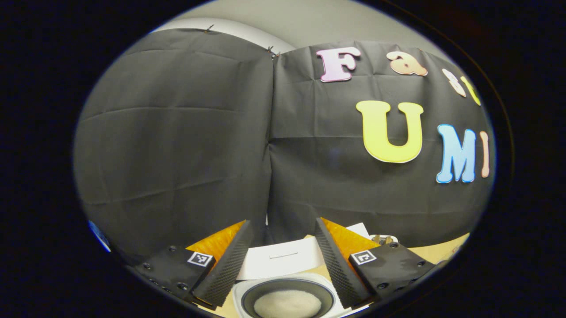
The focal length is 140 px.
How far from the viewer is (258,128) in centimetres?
80.0

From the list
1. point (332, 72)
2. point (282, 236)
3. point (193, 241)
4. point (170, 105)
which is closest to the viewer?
point (170, 105)

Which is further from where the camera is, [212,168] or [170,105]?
[212,168]

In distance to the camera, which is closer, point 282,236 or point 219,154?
point 219,154

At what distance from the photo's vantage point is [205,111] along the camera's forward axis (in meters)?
0.560

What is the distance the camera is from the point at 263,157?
0.834 metres

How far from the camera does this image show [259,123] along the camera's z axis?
80.5cm

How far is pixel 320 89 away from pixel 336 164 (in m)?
0.467

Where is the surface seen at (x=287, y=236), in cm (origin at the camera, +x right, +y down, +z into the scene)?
(2.6, 56.3, 79.1)

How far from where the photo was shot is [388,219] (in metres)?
0.481

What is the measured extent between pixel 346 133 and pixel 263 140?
472 mm

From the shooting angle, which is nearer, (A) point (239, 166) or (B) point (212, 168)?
(B) point (212, 168)

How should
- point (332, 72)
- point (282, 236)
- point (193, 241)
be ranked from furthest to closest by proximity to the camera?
1. point (282, 236)
2. point (332, 72)
3. point (193, 241)

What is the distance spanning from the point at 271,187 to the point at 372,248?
0.789m

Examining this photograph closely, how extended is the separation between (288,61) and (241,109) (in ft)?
1.868

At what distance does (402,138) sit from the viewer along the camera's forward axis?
45.7cm

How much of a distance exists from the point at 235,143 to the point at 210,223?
496 millimetres

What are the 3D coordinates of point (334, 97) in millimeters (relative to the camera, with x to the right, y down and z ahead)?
(268, -368, 630)

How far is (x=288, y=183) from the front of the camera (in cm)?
77.4

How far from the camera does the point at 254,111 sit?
2.528 feet

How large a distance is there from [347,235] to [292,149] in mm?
684

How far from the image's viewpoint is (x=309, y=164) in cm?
71.5

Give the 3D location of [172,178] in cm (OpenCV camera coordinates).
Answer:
(-47.5, 9.1, 46.4)
